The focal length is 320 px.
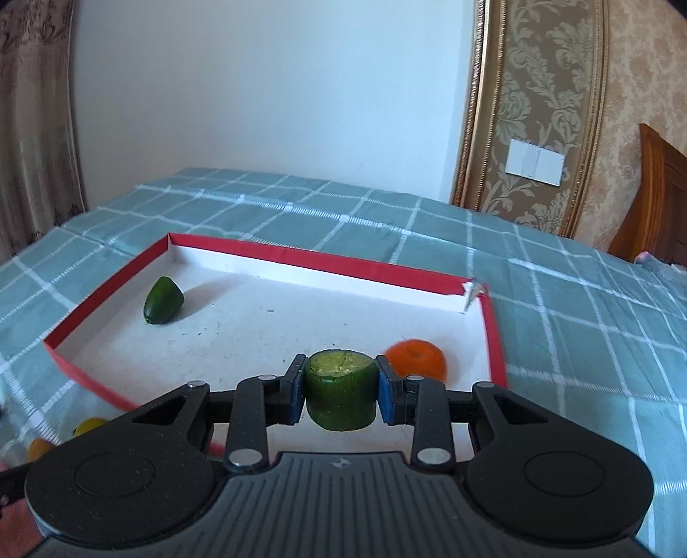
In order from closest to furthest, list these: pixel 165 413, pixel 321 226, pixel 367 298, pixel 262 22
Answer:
pixel 165 413, pixel 367 298, pixel 321 226, pixel 262 22

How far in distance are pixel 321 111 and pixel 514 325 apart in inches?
26.81

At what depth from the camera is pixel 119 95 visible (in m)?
0.68

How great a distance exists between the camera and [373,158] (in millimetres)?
772

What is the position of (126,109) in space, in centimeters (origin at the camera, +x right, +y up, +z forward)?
(-65.3, 53.8, 70.2)

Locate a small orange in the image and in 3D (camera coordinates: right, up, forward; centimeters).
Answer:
[414, 359], at (4.5, -4.4, 18.7)

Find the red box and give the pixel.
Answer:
[275, 251]

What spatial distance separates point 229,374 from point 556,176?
33.70 inches

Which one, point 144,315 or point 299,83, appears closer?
point 144,315

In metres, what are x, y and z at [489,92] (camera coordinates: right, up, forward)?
(0.337, 0.440, 0.572)

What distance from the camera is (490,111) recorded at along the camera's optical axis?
0.60 m

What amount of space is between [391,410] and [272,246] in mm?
229

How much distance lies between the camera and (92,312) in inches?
8.25

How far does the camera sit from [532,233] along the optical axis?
1.557ft

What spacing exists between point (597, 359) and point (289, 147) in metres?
0.79

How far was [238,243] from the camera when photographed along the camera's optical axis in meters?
0.30

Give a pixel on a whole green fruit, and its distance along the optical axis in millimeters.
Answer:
(162, 301), 229 millimeters

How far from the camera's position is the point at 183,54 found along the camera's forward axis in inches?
24.69

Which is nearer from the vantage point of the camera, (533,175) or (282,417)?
(282,417)

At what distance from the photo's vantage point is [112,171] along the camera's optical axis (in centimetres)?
81.1
